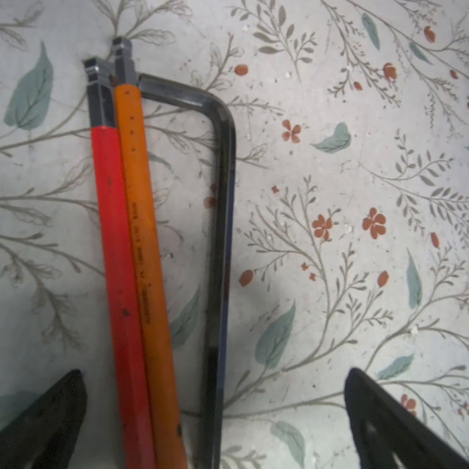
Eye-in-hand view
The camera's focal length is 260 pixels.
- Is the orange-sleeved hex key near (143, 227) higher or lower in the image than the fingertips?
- Higher
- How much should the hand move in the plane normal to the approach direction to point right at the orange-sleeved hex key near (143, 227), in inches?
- Left by 1.0 inches; up by 1.7 inches
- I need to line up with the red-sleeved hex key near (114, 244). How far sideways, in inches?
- Left by 1.4 inches
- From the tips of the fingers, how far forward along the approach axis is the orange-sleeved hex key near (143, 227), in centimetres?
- Around 3.2 centimetres
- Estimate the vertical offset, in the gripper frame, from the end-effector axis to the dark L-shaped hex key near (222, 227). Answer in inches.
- Up by 1.5 inches
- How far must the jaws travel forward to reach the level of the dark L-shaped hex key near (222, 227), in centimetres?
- Around 4.6 centimetres
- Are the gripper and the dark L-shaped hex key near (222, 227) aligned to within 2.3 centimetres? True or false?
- False
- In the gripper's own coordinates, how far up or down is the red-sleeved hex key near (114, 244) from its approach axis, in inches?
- Up by 1.6 inches
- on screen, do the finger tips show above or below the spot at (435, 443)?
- Above
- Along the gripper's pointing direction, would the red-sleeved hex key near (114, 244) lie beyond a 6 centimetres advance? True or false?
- False
